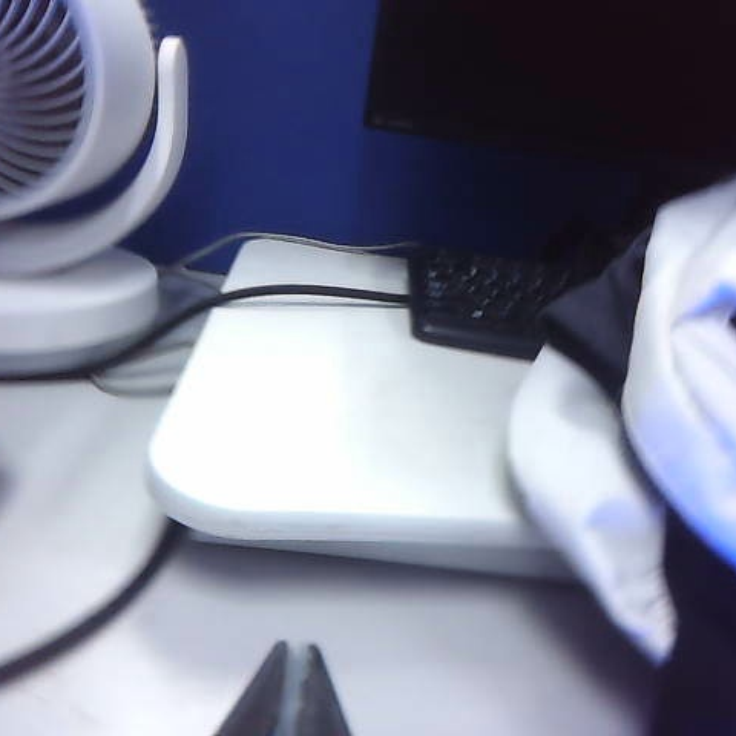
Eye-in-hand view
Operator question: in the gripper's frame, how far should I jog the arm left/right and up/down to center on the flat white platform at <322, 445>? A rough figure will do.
Shift 15 mm left and 133 mm down.
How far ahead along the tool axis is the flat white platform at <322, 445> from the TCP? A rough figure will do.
The flat white platform at <322, 445>: 237 mm.
